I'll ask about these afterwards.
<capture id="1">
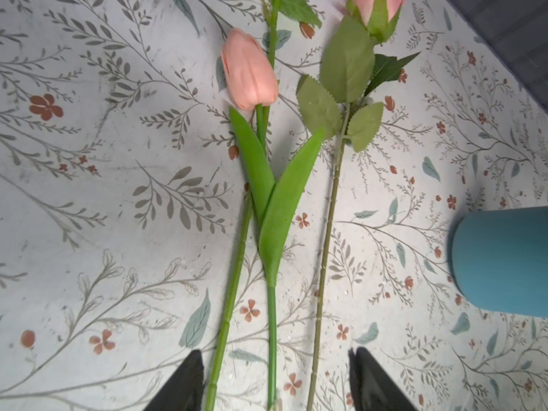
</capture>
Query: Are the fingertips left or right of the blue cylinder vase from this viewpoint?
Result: left
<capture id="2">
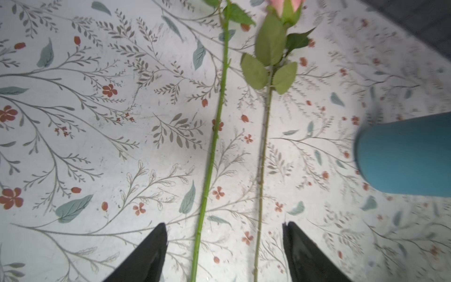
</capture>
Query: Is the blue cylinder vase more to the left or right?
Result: right
